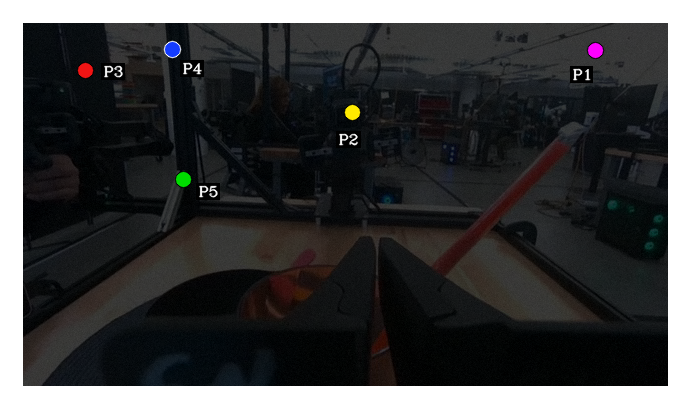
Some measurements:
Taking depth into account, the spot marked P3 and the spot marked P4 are 255.7cm apart.
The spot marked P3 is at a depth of 250.6cm.
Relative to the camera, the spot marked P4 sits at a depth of 67.9cm.
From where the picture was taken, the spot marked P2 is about 60.0cm away.
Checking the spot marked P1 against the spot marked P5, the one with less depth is the spot marked P5.
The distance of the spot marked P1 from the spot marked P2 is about 529.4cm.
